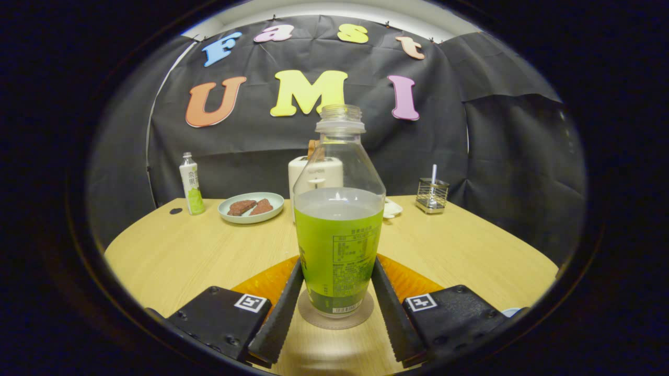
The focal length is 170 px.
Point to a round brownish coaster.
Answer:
[319, 319]

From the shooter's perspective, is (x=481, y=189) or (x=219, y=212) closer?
(x=219, y=212)

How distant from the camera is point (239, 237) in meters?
0.31

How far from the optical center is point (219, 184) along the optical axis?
55.9 cm

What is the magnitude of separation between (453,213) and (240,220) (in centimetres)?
62.4

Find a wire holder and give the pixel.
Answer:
(431, 195)

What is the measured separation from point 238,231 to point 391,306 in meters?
0.38

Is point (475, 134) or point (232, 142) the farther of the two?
point (475, 134)

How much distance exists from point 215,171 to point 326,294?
0.68 m

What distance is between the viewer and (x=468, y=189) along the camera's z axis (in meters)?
0.78

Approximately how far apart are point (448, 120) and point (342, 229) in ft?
3.12

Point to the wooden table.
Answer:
(177, 255)

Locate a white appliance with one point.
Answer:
[306, 175]

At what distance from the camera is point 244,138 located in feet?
1.77

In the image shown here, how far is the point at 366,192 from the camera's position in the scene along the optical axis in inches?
3.89

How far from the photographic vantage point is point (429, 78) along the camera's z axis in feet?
1.97

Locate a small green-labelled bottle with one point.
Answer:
[191,183]

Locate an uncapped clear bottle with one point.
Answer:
[339,230]

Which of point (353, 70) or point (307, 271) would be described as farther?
point (353, 70)

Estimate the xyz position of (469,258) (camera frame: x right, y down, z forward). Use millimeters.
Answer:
(247, 146, 220)

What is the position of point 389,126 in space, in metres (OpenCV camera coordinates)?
(0.212, -0.316, 0.638)

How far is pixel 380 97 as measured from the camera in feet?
1.97

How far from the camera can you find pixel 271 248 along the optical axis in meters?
0.29
